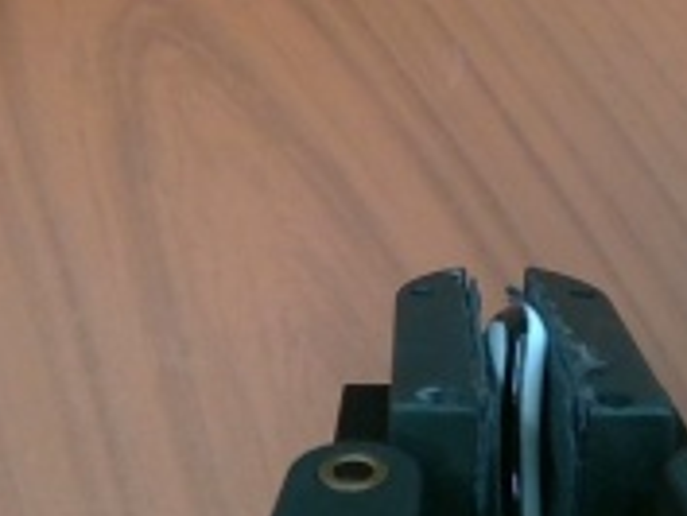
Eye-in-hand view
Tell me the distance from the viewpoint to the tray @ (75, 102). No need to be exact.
16 centimetres

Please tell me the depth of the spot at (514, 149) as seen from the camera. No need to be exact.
14 centimetres

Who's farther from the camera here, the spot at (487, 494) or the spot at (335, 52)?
The spot at (335, 52)

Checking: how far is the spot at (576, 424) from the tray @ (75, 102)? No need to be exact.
12 centimetres

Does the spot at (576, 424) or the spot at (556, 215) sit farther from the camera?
The spot at (556, 215)

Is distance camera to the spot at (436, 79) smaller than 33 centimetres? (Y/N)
Y

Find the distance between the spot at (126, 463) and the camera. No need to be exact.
13 centimetres

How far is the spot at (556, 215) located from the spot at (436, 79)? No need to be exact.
3 centimetres

